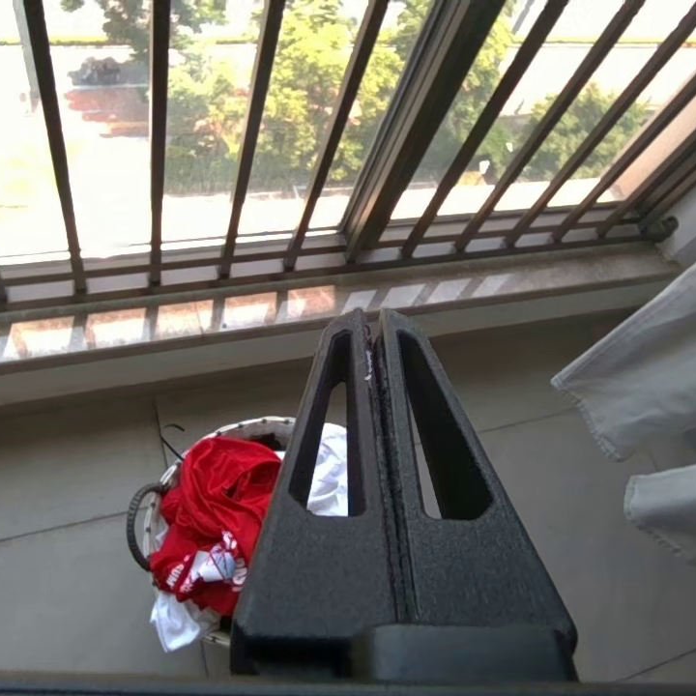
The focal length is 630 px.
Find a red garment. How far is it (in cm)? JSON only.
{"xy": [213, 508], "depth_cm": 94.2}
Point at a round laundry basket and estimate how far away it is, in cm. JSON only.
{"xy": [273, 428], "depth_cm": 110.2}
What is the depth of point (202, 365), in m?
1.362
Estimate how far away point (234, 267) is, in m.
1.252
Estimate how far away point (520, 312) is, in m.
1.579
